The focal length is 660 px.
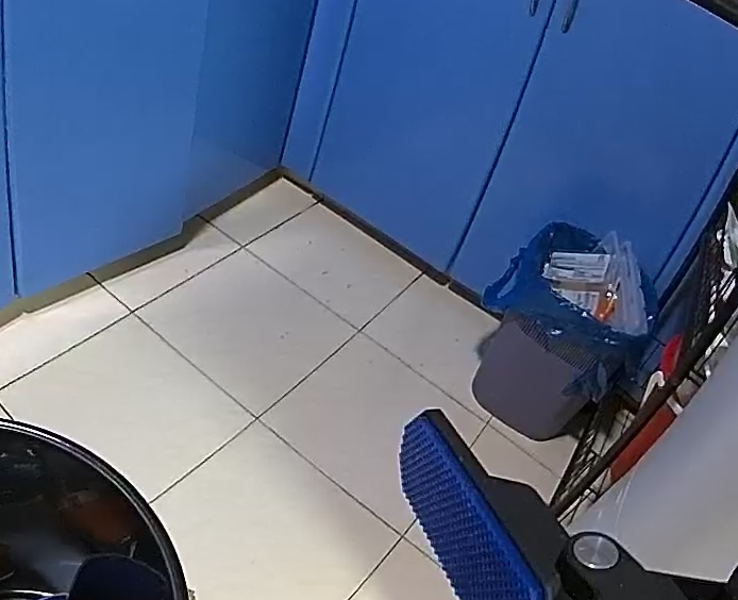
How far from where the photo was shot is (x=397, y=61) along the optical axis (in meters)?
1.192

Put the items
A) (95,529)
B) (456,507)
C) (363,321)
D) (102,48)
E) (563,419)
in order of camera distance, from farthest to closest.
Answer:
1. (363,321)
2. (563,419)
3. (102,48)
4. (95,529)
5. (456,507)

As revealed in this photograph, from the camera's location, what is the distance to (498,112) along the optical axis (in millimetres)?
1129

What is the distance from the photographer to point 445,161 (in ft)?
4.075

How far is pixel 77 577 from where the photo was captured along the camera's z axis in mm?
405

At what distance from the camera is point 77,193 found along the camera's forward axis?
922 millimetres

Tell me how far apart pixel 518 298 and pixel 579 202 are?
22.9 centimetres

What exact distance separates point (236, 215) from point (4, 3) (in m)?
0.762

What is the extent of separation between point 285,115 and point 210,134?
256mm

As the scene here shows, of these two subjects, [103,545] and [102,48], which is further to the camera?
[102,48]

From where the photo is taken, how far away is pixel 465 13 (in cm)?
107.0

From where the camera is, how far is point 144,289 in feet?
3.663

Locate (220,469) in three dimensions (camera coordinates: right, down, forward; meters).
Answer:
(-0.206, 0.249, 0.910)

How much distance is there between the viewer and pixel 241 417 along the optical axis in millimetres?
992

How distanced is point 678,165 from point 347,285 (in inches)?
26.67

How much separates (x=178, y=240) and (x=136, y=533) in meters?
1.000

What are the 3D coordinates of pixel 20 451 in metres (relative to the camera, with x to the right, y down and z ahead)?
(-0.183, 0.087, 0.310)

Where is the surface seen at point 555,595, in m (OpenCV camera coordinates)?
(0.027, 0.039, 0.080)

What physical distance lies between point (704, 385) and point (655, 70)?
1.946 ft

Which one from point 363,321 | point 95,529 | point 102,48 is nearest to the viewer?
point 95,529

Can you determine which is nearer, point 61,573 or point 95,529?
point 95,529

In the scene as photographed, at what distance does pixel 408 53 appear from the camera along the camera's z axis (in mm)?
1170

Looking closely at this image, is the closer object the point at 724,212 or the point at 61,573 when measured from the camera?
the point at 61,573
